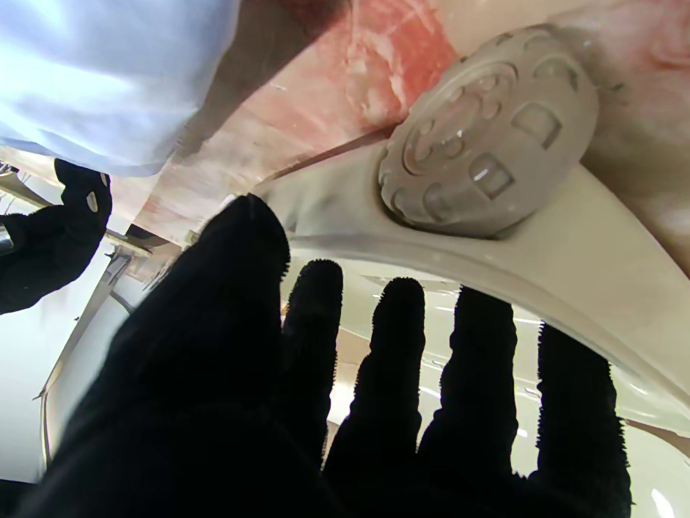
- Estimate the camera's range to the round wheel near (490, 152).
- about 0.089 meters
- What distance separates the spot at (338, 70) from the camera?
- about 0.150 meters
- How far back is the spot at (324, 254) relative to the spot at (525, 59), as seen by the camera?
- about 0.029 meters
